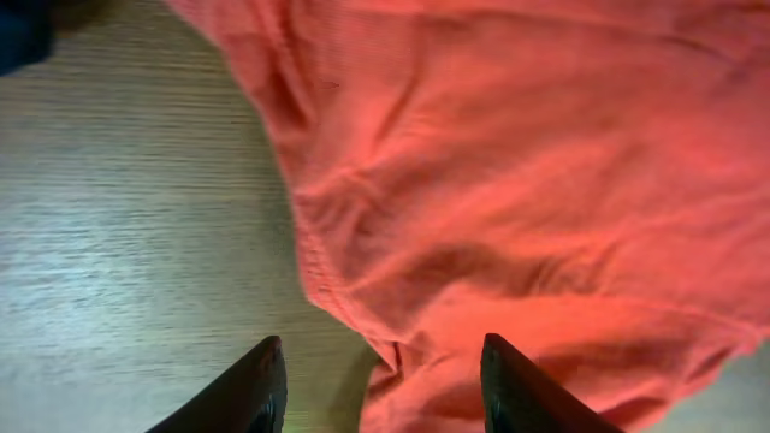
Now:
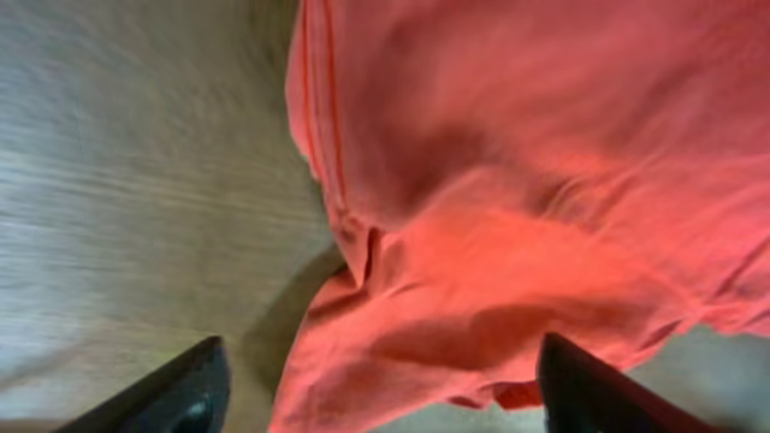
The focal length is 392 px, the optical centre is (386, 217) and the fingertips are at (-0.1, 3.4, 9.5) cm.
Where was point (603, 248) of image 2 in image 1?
[610, 300]
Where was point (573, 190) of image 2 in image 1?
[558, 265]
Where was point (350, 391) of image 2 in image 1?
out of view
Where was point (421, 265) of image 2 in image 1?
[444, 343]
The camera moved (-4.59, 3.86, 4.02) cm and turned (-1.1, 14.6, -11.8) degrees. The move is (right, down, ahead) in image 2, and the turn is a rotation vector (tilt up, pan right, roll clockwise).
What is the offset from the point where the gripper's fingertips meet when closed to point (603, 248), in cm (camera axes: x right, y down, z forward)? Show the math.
In image 1: (610, 300)
Lens distortion: small
Without the rotation = (610, 300) rotated by (1.1, -14.6, 11.8) degrees = (474, 315)
Parallax in x = 474 - 603 = -129 px
Pixels from centre = 474 - 386 = 88 px
Depth = (focal length * move right - pixels from centre * move ahead) / parallax = (392 * (-4.59) - 88 * 4.02) / (-129) = (-1799.28 - 353.76) / (-129) = -2153.04 / (-129) = 16.7 cm
Right of the camera = (x - centre x) * depth / focal length = (603 - 386) * 16.7 / 392 = 9.2 cm
Down from the camera = (y - centre y) * depth / focal length = (248 - 217) * 16.7 / 392 = 1.3 cm
Offset = (right, down, depth) - fingertips = (9.2, 1.3, 16.7) - (-0.1, 3.4, 9.5) = (9.3, -2.1, 7.2) cm
If I closed now, would that point be between the fingertips? no
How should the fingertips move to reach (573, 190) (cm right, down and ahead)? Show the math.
In image 1: (558, 265)
Lens distortion: small
Without the rotation = (558, 265) rotated by (1.1, -14.6, 11.8) degrees = (438, 276)
Parallax in x = 438 - 573 = -135 px
Pixels from centre = 438 - 386 = 52 px
Depth = (focal length * move right - pixels from centre * move ahead) / parallax = (392 * (-4.59) - 52 * 4.02) / (-135) = (-1799.28 - 209.04) / (-135) = -2008.32 / (-135) = 14.9 cm
Right of the camera = (x - centre x) * depth / focal length = (573 - 386) * 14.9 / 392 = 7.1 cm
Down from the camera = (y - centre y) * depth / focal length = (190 - 217) * 14.9 / 392 = -1.0 cm
Offset = (right, down, depth) - fingertips = (7.1, -1.0, 14.9) - (-0.1, 3.4, 9.5) = (7.2, -4.4, 5.4) cm
If I closed now, would that point be between the fingertips? no
